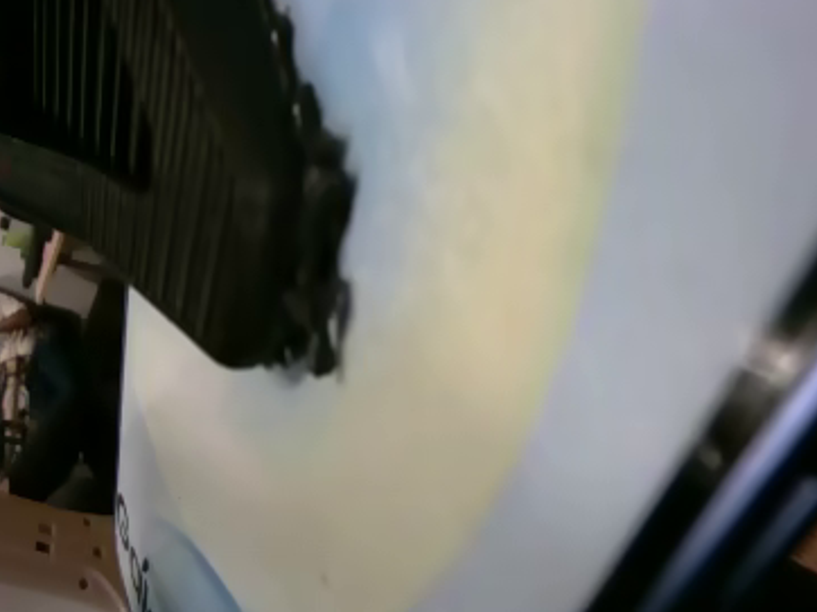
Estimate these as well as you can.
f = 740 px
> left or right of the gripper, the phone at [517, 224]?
right
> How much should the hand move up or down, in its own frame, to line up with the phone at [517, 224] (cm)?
up: 5.6
